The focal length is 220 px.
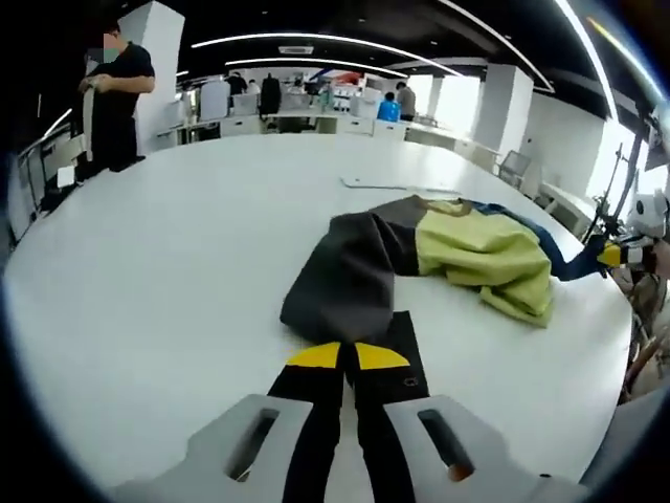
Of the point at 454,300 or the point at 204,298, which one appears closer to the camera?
the point at 204,298

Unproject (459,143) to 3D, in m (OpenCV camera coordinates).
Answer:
(1.550, -1.443, 2.472)

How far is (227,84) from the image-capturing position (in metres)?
1.462

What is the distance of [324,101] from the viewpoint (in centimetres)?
440.4

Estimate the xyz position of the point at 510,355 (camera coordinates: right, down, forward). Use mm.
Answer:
(158, 101, 149)

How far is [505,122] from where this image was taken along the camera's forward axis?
267.6 cm

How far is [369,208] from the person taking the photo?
348 mm

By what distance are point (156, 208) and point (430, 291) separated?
1.546 feet

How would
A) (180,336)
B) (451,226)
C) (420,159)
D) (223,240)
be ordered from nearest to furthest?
(180,336)
(223,240)
(451,226)
(420,159)

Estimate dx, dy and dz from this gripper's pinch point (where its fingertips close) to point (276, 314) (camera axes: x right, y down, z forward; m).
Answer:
(-0.055, 0.005, 0.053)

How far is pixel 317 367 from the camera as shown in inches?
3.35

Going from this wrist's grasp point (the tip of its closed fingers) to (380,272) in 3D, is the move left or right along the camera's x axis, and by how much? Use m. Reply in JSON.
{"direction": "right", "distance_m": 0.031}

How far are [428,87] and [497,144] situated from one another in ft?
9.678

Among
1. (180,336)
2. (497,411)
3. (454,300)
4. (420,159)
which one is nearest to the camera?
(497,411)

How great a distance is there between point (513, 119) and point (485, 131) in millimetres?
679

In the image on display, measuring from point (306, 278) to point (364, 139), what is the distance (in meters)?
0.884

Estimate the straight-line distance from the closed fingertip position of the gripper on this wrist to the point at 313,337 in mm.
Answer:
22

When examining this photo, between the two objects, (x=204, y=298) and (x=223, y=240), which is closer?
(x=204, y=298)

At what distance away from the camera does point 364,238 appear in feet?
0.630

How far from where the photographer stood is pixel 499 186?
642 millimetres

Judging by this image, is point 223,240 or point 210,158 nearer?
point 223,240

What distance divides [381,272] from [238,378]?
0.138 metres

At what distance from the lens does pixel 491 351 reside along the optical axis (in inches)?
6.11

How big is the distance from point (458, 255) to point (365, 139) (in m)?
0.820

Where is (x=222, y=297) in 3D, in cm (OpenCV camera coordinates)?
(-11.4, 4.4, 18.2)

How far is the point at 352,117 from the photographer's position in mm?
1990

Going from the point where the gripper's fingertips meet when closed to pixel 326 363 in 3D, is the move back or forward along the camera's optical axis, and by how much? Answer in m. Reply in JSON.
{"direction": "back", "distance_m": 0.036}
